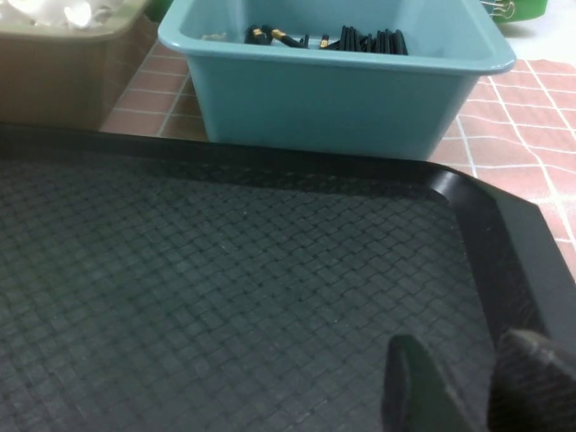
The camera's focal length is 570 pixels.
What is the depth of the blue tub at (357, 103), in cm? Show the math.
Real size: about 19.6 cm
Edges: (191, 74), (493, 74)
Size in the image = 493 - 191 = 302 px
Distance = focal length * real size / size in the image = 570 * 19.6 / 302 = 37.0 cm
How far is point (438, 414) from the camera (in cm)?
8.1
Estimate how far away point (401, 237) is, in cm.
35.1
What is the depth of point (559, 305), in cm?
26.9
